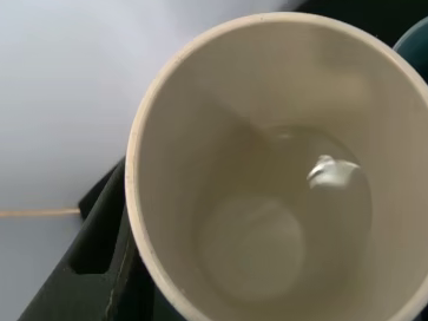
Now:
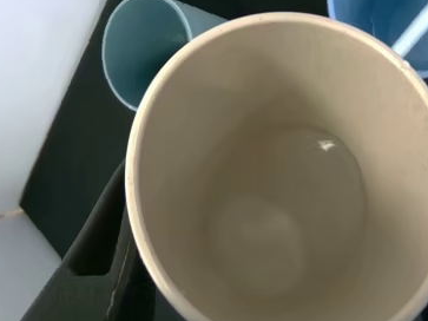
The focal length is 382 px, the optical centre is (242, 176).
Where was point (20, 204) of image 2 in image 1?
[80, 204]
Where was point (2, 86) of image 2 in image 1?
[149, 64]
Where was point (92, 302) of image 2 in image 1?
on the gripper
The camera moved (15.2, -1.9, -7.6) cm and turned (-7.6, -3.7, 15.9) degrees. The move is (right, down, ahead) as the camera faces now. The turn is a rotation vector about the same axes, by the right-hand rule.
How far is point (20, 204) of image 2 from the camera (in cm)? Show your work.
Match in image 1: (80, 204)
Lens distortion: small
Corrected for the turn = (80, 204) rotated by (7.6, 3.7, -15.9) degrees = (116, 192)
Disparity in x = 116 - 20 = 96 px
Pixels from centre = 116 - 242 = -126 px
Depth = (focal length × move right - pixels from centre × move ahead) / disparity = (382 × 15.2 - (-126) × (-7.6)) / 96 = (5806.4 - 957.6) / 96 = 4848.8 / 96 = 50.5 cm
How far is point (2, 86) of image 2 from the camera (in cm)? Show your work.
Match in image 1: (149, 64)
Lens distortion: small
Corrected for the turn = (149, 64) rotated by (7.6, 3.7, -15.9) degrees = (136, 37)
Disparity in x = 136 - 2 = 134 px
Pixels from centre = 136 - 242 = -106 px
Depth = (focal length × move right - pixels from centre × move ahead) / disparity = (382 × 15.2 - (-106) × (-7.6)) / 134 = (5806.4 - 805.6) / 134 = 5000.8 / 134 = 37.3 cm
